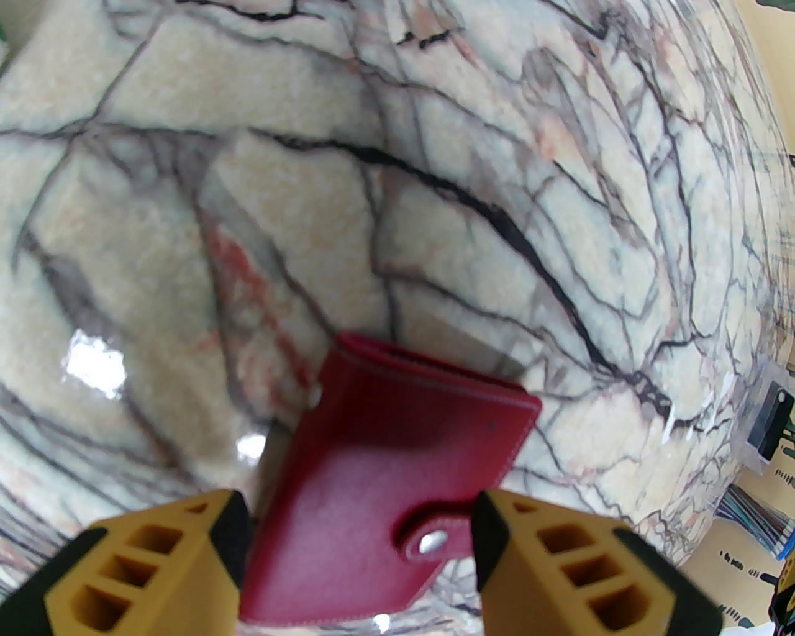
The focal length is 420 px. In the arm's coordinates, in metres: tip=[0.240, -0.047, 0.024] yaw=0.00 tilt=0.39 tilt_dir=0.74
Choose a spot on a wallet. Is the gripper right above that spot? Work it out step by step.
Wallet: pixel (397, 446)
Going straight down, the gripper lands at: (332, 483)
Error right in the image ≈ 0.017 m
Error up in the image ≈ 0.008 m
Image right, in the arm's axes = (cos(yaw), sin(yaw)) = (cos(0.00), sin(0.00)) = (1.000, 0.000)
Image up, in the arm's axes = (-sin(yaw), cos(yaw)) = (0.000, 1.000)
Move = error right * image right + error up * image up = 0.017 * (1.000, 0.000) + 0.008 * (0.000, 1.000) = (0.017, 0.008) m
Goal = tip + move = (0.240, -0.047) + (0.017, 0.008) = (0.257, -0.039) m
Length of the move = sqrt(0.017^2 + 0.008^2) = 0.019 m
Lined up (within 0.02 m)? 0.019 < 0.02, so yes
